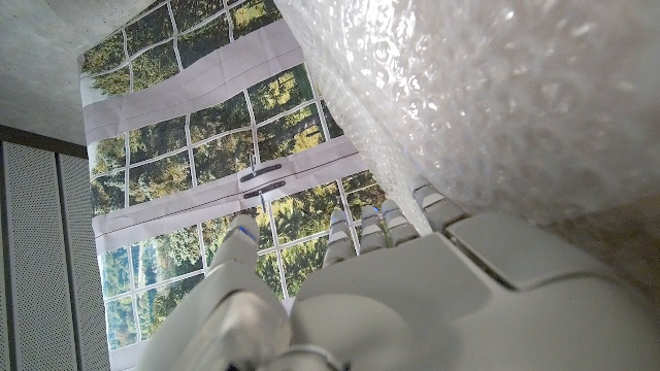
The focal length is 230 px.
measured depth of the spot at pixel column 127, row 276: 24.0 in
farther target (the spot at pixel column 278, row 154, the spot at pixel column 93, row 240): The spot at pixel column 93, row 240
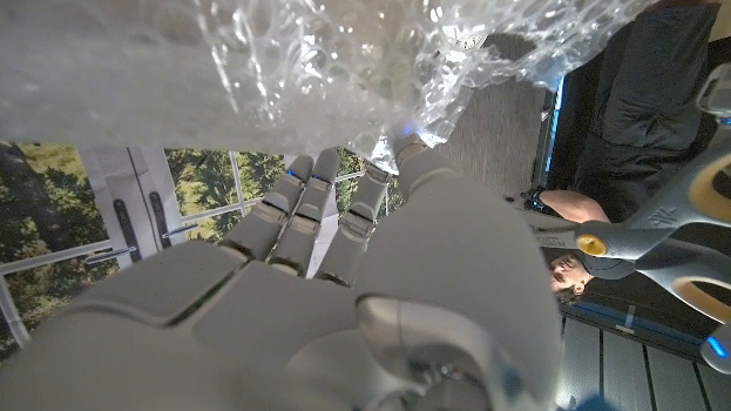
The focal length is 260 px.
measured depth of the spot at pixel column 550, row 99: 57.6 in
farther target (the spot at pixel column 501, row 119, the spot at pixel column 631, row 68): The spot at pixel column 501, row 119
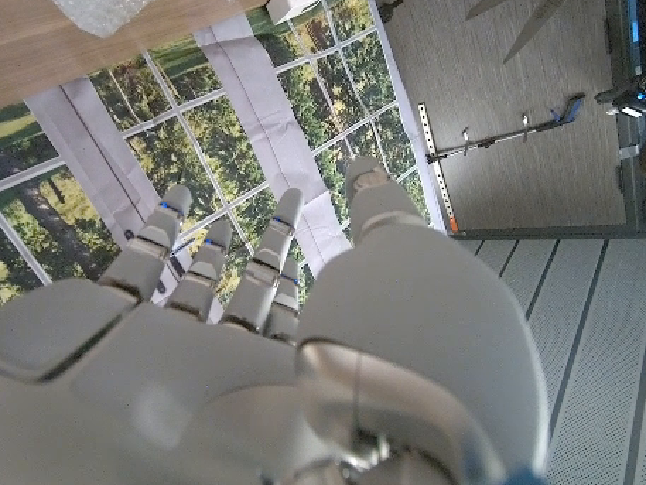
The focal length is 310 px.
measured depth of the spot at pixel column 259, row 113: 27.8 in
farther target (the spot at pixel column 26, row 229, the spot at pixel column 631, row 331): The spot at pixel column 631, row 331
